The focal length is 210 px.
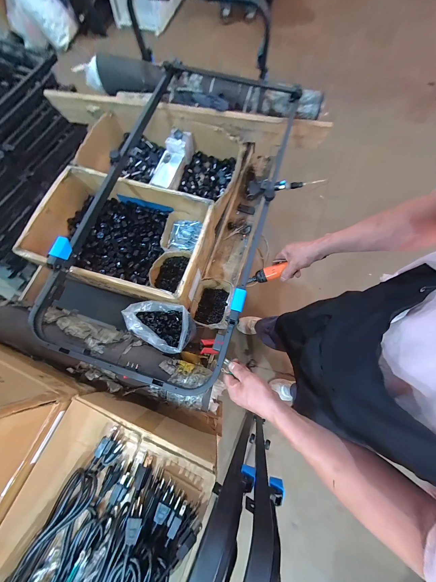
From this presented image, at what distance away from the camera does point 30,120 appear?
148.5 cm

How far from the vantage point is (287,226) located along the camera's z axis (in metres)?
1.546

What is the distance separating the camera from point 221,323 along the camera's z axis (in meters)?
0.673

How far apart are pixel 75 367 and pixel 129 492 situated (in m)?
0.301

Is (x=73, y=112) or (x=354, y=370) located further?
(x=73, y=112)

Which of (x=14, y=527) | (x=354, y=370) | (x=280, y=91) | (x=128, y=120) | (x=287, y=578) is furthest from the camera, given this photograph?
(x=287, y=578)

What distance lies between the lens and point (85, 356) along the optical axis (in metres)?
0.497

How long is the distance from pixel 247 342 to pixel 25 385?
1.146 m

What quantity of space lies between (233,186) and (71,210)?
593mm

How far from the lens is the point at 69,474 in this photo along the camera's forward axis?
0.414 metres

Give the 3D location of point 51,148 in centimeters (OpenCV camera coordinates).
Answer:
(-127.9, -108.6, 168.5)

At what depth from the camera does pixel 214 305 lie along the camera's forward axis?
76.3 centimetres

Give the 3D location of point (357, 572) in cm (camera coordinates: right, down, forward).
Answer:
(71.5, 144.2, 104.1)

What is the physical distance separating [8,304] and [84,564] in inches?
23.91

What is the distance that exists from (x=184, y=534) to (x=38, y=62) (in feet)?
6.964

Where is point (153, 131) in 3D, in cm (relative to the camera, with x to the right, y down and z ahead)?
(-27.8, -68.8, 95.4)

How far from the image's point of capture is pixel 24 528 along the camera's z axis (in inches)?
15.12

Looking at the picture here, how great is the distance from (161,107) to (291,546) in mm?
2142

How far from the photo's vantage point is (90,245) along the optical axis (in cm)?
76.7

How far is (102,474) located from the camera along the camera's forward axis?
416 mm

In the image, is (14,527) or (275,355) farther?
(275,355)

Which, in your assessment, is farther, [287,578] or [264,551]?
[287,578]

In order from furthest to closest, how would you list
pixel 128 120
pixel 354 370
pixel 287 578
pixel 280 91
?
pixel 287 578 → pixel 128 120 → pixel 280 91 → pixel 354 370
